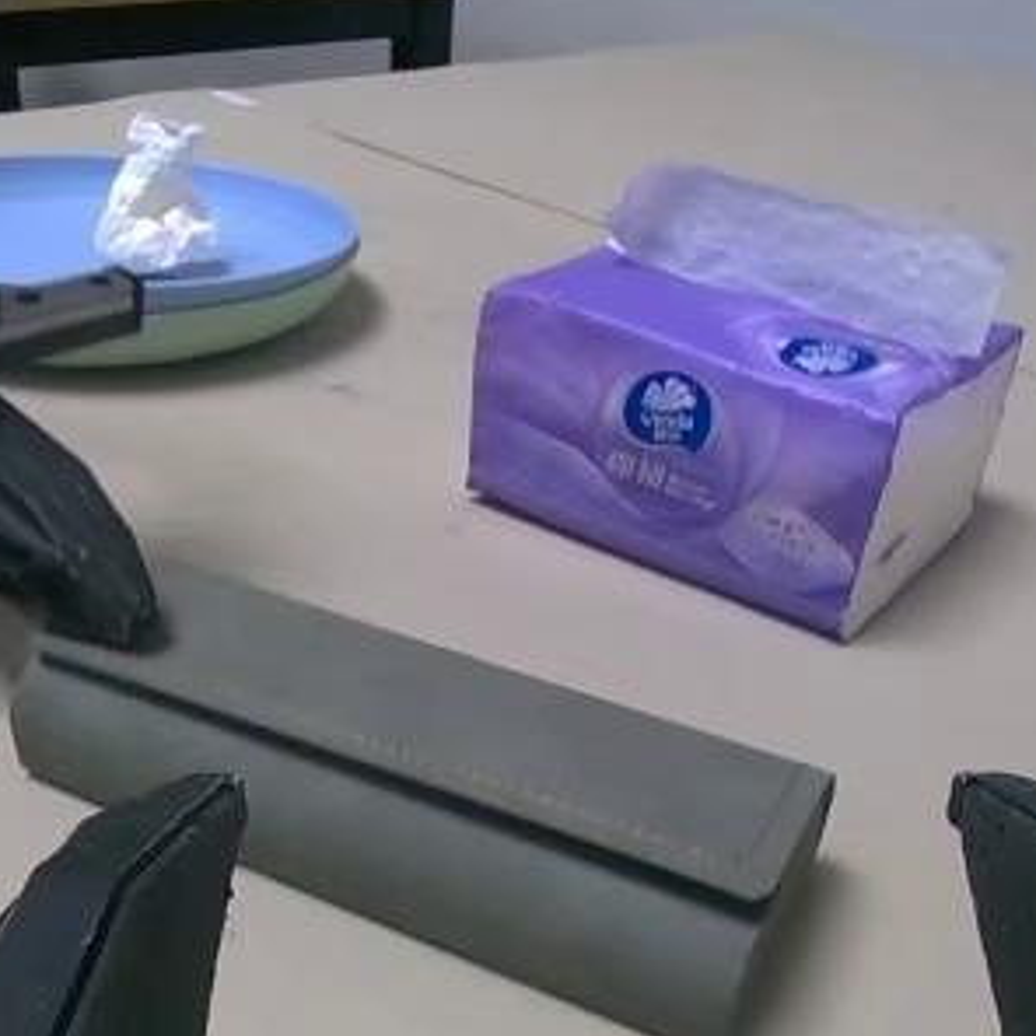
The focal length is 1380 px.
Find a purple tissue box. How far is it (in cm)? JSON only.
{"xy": [764, 453], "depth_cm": 33.5}
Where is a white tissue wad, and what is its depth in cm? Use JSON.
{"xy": [897, 278], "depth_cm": 34.9}
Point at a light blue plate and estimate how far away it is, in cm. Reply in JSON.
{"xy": [19, 218], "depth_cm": 56.2}
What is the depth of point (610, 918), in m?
0.231
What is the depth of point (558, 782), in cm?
24.5
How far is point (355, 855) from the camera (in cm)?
25.0
